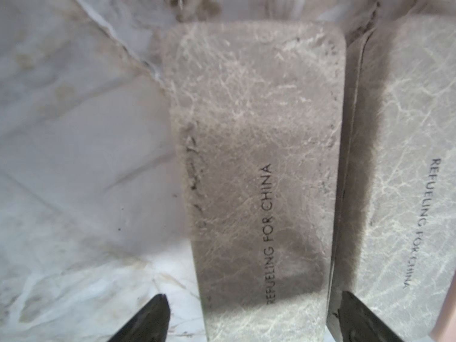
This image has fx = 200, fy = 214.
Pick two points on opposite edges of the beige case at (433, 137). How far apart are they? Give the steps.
Actual span ≈ 15.5 cm
Opposite edges: (418, 338), (442, 17)
Span in the image = √((442 - 418)² + (338 - 17)²) = 322 px
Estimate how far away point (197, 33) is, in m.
0.063
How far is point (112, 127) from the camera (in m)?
0.095
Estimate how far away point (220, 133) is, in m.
0.072
